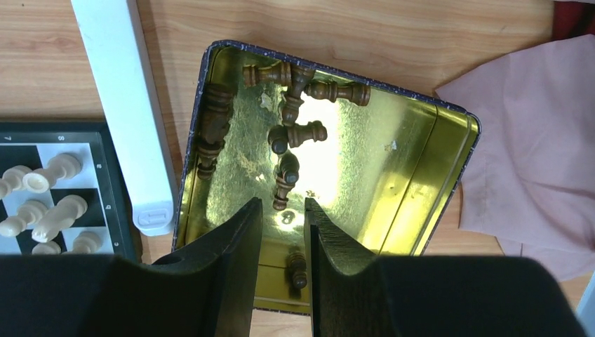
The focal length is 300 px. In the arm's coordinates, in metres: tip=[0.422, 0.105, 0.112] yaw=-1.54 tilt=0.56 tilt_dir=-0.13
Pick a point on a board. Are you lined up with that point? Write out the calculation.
Board: at (34, 142)
Going straight down, the gripper lands at: (275, 158)
Offset right in the image ≈ -0.157 m
Offset up in the image ≈ 0.020 m
Image right, in the arm's axes = (cos(yaw), sin(yaw)) = (cos(-1.54), sin(-1.54)) = (0.031, -1.000)
Image up, in the arm's axes = (-sin(yaw), cos(yaw)) = (1.000, 0.031)
Move = offset right · image right + offset up · image up = -0.157 · (0.031, -1.000) + 0.020 · (1.000, 0.031) = (0.015, 0.158) m
Goal = tip + move = (0.422, 0.105) + (0.015, 0.158) = (0.437, 0.263) m
Distance to move = √(0.015² + 0.158²) = 0.159 m
Lined up (within 0.02 m)? 0.159 ≥ 0.02, so no
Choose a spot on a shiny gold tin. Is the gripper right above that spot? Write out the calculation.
Shiny gold tin: at (381, 172)
Going straight down, the gripper lands at: (275, 158)
Offset right in the image ≈ 0.086 m
Offset up in the image ≈ -0.016 m
Image right, in the arm's axes = (cos(yaw), sin(yaw)) = (cos(-1.54), sin(-1.54)) = (0.031, -1.000)
Image up, in the arm's axes = (-sin(yaw), cos(yaw)) = (1.000, 0.031)
Move = offset right · image right + offset up · image up = 0.086 · (0.031, -1.000) + (-0.016) · (1.000, 0.031) = (-0.013, -0.086) m
Goal = tip + move = (0.422, 0.105) + (-0.013, -0.086) = (0.409, 0.019) m
Distance to move = √((-0.013)² + (-0.086)²) = 0.087 m
Lined up (within 0.02 m)? 0.087 ≥ 0.02, so no
